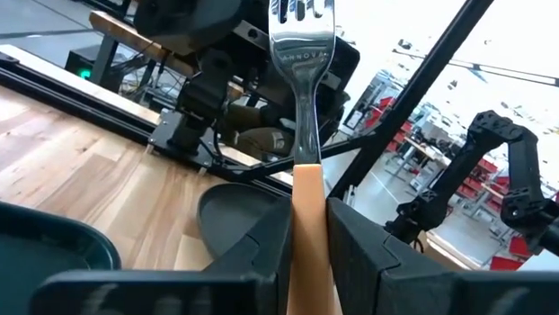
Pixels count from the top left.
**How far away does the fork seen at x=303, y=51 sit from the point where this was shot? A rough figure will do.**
Looks like 116 millimeters.

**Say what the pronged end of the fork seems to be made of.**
It seems to be made of shiny, silver-coloured metal.

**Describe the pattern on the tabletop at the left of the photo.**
It has light and darker brown strips with a visible wood grain.

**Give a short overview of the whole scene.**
A dark gripper holds a fork upright by its orange-tan handle, above a table with dark dishes on it. Behind it are black frame bars and robotic arm parts. Further back is a bright, cluttered room with red items and tables.

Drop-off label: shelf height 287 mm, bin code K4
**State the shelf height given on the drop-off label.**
287 mm

